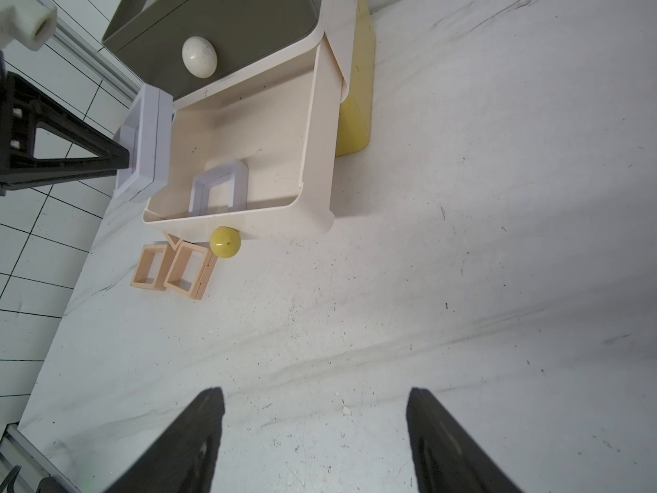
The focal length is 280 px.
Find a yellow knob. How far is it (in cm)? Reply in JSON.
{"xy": [225, 238], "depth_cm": 26.0}
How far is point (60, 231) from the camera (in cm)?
58.8
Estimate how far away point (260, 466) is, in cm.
27.7
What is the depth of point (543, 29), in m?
0.29
